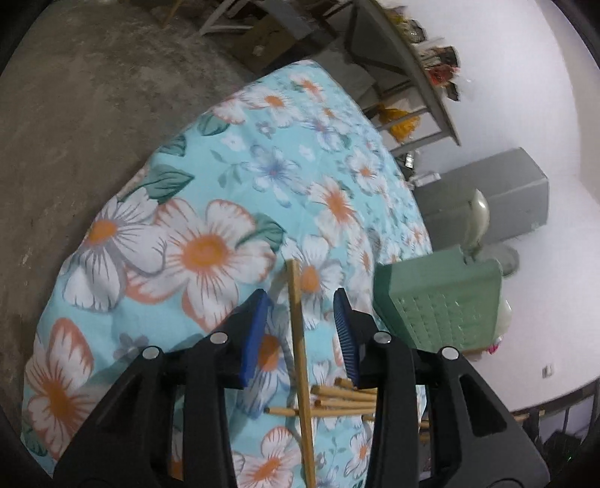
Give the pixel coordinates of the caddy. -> x=443, y=300
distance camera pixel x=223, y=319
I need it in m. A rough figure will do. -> 0.10 metres.
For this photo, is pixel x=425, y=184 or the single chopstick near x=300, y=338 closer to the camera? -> The single chopstick near x=300, y=338.
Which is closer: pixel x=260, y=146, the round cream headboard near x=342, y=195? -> Not found.
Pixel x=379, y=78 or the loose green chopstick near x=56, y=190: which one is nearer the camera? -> Not in this picture.
